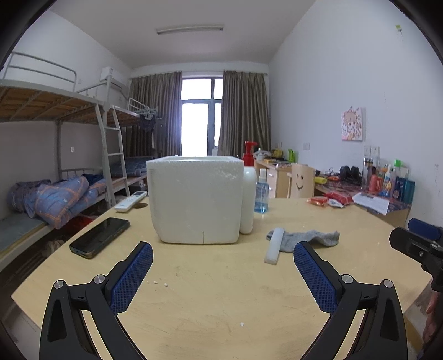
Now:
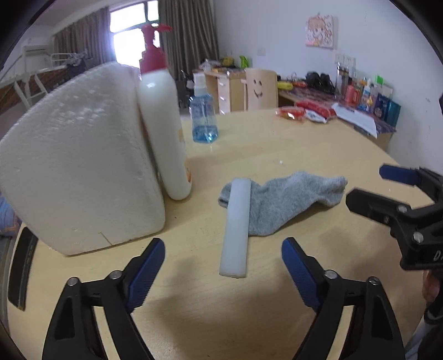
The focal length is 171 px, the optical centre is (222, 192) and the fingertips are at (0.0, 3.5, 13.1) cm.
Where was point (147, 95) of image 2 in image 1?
[246, 177]
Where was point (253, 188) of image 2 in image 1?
[284, 233]
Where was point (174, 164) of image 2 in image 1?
[249, 213]
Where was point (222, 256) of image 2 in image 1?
[266, 254]
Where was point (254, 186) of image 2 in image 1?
[285, 232]
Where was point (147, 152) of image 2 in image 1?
[241, 204]
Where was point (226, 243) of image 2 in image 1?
[268, 250]
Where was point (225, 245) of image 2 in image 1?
[268, 251]
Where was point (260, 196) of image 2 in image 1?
[287, 237]
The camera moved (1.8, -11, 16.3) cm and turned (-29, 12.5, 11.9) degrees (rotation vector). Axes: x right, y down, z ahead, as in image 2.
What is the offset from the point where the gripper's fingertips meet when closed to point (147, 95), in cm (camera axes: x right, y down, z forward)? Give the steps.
In image 1: (246, 177)
Lens distortion: too large to triangulate
Depth by eye ≈ 11.6 cm
Right of the camera ≈ -6.3 cm
Down from the camera ≈ -8.2 cm
From the fingertips = (right, down, depth) - fingertips = (-6.3, -8.2, 11.6) - (0.0, 3.5, 13.1) = (-6.3, -11.7, -1.5) cm
Between the fingers? no
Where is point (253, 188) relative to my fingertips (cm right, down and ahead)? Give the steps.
In image 1: (284, 233)
Lens distortion: too large to triangulate
Depth by eye ≈ 19.6 cm
Right of the camera = (x - centre x) × depth / focal length = (253 - 222) × 19.6 / 171 = 3.6 cm
Down from the camera = (y - centre y) × depth / focal length = (188 - 192) × 19.6 / 171 = -0.5 cm
From the fingertips = (right, down, depth) - fingertips = (3.6, -0.5, 19.6) - (0.0, 3.5, 13.1) = (3.6, -4.0, 6.5) cm
Between the fingers? no
